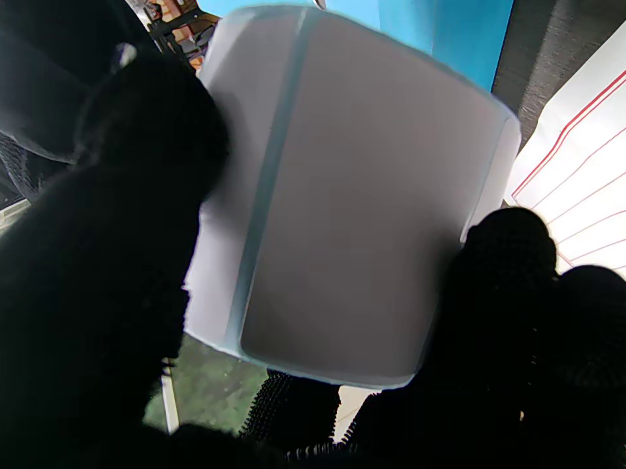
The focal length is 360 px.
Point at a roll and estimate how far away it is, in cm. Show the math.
Pixel: (352, 196)
Edges: (270, 367), (385, 34)
Apparent span = sqrt((385 - 270)**2 + (367 - 34)**2) = 352 px
True span ~ 8.3 cm
Depth = focal length * true span / apparent span = 360 * 8.3 / 352 = 8.5 cm
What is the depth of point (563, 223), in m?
0.238
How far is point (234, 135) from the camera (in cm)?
8.1
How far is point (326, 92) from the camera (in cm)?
8.0
